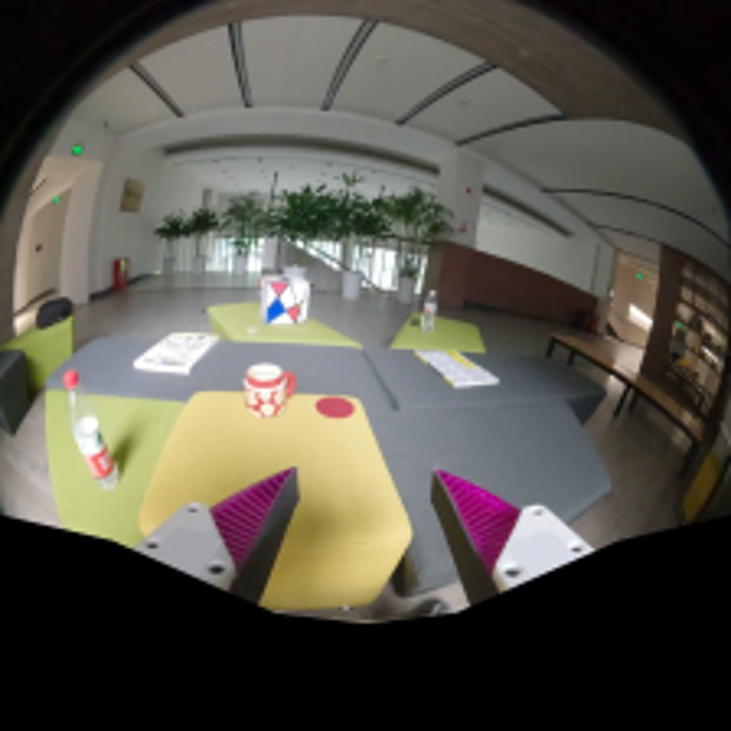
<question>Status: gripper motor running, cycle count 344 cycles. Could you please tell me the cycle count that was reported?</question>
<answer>344 cycles</answer>
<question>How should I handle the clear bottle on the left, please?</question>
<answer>Keep it upright and grip it gently</answer>
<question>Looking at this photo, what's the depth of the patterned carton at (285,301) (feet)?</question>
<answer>4.3 ft</answer>
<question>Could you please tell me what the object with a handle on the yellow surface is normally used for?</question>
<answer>Holding drinks</answer>
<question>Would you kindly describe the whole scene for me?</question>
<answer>This is a spacious indoor area with a pale ceiling and a row of potted green plants in the background. In front are grey, green and yellow surfaces holding a few everyday items, and two gripper fingers reach in from the bottom of the view.</answer>
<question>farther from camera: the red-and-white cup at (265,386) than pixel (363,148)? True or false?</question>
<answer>False</answer>
